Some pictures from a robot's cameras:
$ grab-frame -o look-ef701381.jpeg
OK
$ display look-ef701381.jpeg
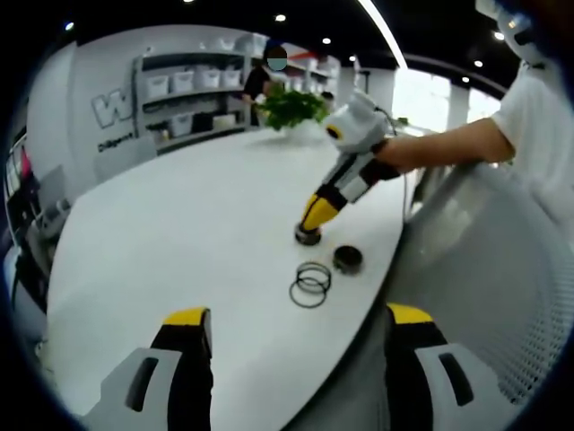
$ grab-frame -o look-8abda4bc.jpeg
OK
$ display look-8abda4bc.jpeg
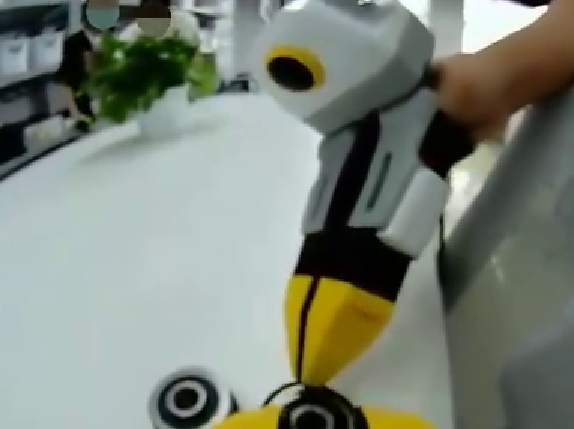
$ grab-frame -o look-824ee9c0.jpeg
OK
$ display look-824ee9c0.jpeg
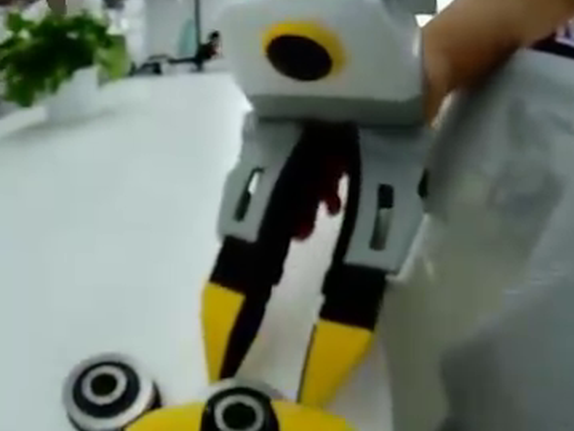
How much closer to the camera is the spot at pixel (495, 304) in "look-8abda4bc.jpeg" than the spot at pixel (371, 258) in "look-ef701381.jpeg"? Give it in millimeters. 84 millimetres
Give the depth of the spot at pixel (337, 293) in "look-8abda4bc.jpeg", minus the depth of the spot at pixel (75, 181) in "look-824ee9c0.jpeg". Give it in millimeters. -239 millimetres
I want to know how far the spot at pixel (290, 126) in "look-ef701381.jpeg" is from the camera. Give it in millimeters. 844 millimetres
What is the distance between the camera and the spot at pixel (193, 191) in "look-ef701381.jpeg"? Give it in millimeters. 454 millimetres
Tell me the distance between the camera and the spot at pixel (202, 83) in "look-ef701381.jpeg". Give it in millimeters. 1597 millimetres
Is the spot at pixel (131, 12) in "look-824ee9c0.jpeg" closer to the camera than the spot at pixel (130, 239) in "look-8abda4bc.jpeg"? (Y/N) N
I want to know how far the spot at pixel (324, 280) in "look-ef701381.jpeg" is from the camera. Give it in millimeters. 238 millimetres
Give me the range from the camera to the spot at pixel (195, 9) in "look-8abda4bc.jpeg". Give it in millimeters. 3108 millimetres
